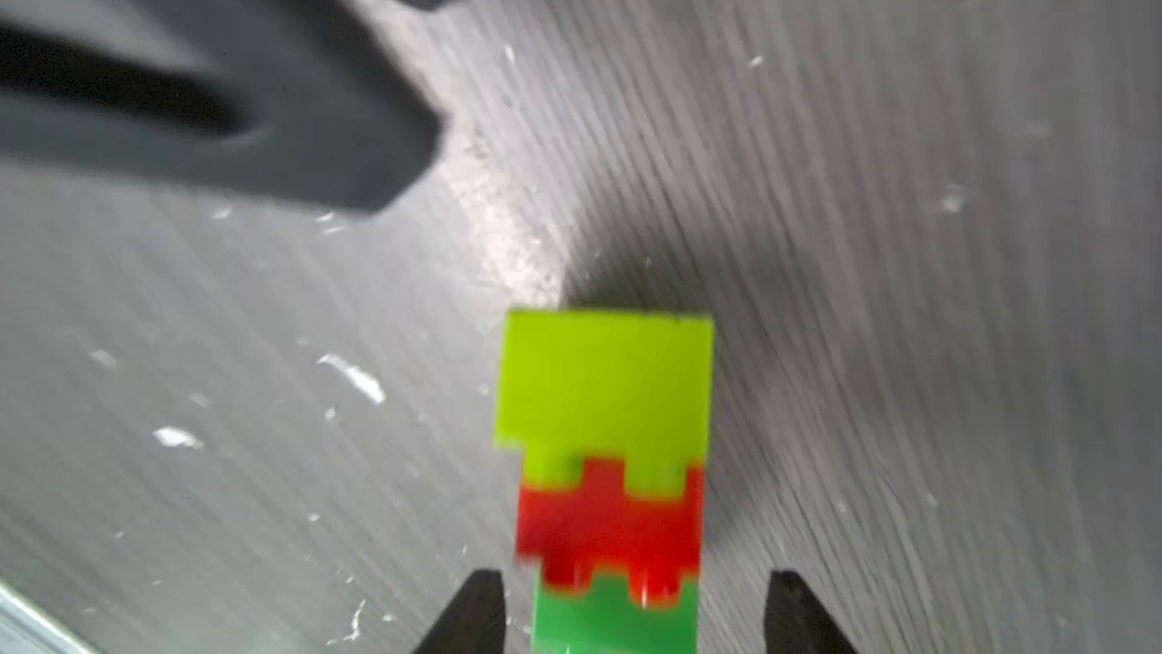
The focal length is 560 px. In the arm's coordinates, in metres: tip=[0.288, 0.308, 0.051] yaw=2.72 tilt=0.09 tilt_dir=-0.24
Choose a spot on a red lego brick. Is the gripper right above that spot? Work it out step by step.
Red lego brick: pixel (585, 532)
Spot straight below the gripper: (651, 598)
Offset right in the image ≈ -0.010 m
Offset up in the image ≈ 0.012 m
Image right, in the arm's axes = (cos(yaw), sin(yaw)) = (cos(2.72), sin(2.72)) = (-0.912, 0.409)
Image up, in the arm's axes = (-sin(yaw), cos(yaw)) = (-0.409, -0.912)
Move = offset right × image right + offset up × image up = -0.010 × (-0.912, 0.409) + 0.012 × (-0.409, -0.912) = (0.004, -0.015) m
Target = tip + move = (0.288, 0.308) + (0.004, -0.015) = (0.292, 0.293) m
Distance to move = √(0.004² + (-0.015)²) = 0.016 m
Lined up (within 0.02 m)? 0.016 < 0.02, so yes
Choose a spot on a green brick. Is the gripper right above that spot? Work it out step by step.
Green brick: pixel (602, 375)
Spot straight below the gripper: (651, 598)
Offset right in the image ≈ -0.008 m
Offset up in the image ≈ 0.037 m
Image right, in the arm's axes = (cos(yaw), sin(yaw)) = (cos(2.72), sin(2.72)) = (-0.912, 0.409)
Image up, in the arm's axes = (-sin(yaw), cos(yaw)) = (-0.409, -0.912)
Move = offset right × image right + offset up × image up = -0.008 × (-0.912, 0.409) + 0.037 × (-0.409, -0.912) = (-0.008, -0.037) m
Target = tip + move = (0.288, 0.308) + (-0.008, -0.037) = (0.280, 0.271) m
Distance to move = √((-0.008)² + (-0.037)²) = 0.038 m
Lined up (within 0.02 m)? 0.038 ≥ 0.02, so no
